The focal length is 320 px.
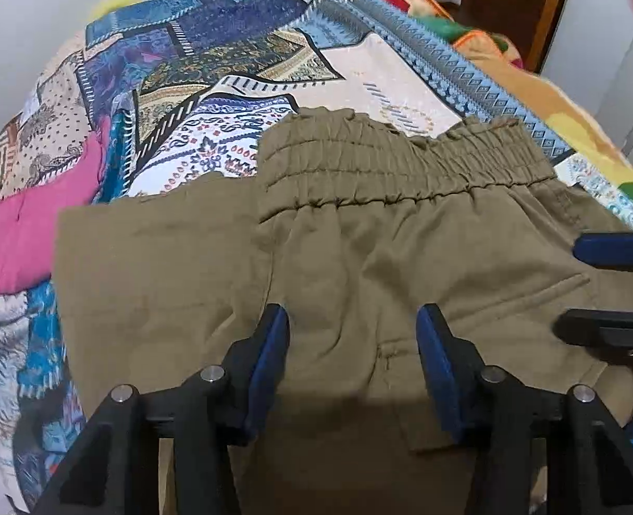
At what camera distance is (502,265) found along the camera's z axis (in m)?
0.12

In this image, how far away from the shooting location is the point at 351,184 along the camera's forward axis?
14.0 centimetres

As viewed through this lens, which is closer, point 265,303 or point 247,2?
point 265,303

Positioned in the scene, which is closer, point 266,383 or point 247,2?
point 266,383

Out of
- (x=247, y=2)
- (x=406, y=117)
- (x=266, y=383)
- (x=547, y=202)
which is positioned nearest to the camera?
(x=266, y=383)

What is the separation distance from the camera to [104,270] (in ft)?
0.42

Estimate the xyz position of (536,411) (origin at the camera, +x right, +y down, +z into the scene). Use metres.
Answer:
(0.051, 0.039, 0.058)

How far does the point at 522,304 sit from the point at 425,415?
65mm

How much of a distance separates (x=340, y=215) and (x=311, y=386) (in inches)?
2.79

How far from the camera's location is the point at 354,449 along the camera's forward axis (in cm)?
9.6

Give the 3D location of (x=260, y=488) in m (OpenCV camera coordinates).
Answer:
(-0.021, 0.079, 0.088)

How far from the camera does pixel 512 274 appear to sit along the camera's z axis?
0.12m

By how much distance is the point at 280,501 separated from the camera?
8.5cm

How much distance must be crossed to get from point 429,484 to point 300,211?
0.12 metres

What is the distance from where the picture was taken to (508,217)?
13.1 centimetres

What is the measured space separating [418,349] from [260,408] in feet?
0.21

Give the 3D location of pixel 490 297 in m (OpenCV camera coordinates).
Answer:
(0.072, 0.018, 0.120)

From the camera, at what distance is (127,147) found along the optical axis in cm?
27.5

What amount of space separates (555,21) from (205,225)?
1.48 meters

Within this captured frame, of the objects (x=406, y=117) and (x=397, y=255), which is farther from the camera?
(x=406, y=117)

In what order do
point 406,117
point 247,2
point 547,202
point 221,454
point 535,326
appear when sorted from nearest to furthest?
point 221,454, point 535,326, point 547,202, point 406,117, point 247,2

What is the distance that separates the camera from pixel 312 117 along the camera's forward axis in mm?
158

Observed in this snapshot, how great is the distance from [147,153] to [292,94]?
142mm
